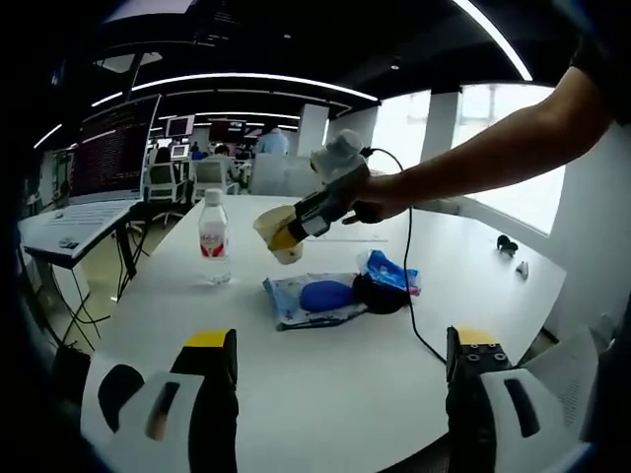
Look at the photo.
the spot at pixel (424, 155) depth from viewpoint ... 302.9 centimetres
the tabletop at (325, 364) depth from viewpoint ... 24.6 centimetres
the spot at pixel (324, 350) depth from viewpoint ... 26.8 centimetres
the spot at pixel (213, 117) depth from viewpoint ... 454.2 centimetres
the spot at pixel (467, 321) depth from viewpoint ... 35.5 centimetres
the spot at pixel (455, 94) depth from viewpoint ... 220.1 centimetres
